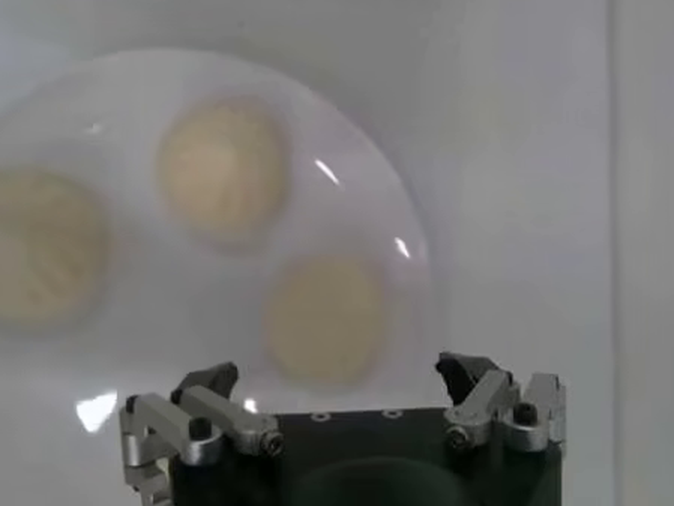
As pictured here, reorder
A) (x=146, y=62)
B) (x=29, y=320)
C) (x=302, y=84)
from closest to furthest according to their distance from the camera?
(x=29, y=320) → (x=146, y=62) → (x=302, y=84)

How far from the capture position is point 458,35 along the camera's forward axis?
411mm

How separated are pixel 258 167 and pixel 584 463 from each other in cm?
33.8

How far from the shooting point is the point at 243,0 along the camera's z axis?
0.348 meters

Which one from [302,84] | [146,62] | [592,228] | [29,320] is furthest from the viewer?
[592,228]

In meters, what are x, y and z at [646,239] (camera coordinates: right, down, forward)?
(0.274, -0.012, 0.450)

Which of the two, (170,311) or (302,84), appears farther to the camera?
(302,84)

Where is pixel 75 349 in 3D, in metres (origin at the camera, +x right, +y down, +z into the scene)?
(-0.152, 0.056, 0.279)

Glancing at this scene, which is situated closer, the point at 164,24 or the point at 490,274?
the point at 164,24

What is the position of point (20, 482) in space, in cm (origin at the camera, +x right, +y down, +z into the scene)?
(-17.4, 12.6, 26.0)

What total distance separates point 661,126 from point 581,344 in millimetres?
229

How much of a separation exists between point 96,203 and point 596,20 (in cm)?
46.3

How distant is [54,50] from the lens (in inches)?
11.72

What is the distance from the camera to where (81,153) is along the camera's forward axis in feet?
0.933

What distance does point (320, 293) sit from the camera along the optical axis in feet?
1.085

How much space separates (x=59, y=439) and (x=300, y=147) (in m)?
0.230

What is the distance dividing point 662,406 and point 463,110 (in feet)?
0.986

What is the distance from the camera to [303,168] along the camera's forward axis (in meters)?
0.334

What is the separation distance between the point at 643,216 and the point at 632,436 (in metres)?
0.189

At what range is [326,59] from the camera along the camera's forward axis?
1.198 feet

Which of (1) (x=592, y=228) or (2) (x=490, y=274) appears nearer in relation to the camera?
(2) (x=490, y=274)

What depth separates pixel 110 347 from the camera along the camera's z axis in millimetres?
286

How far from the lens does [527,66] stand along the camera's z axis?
43.2 centimetres
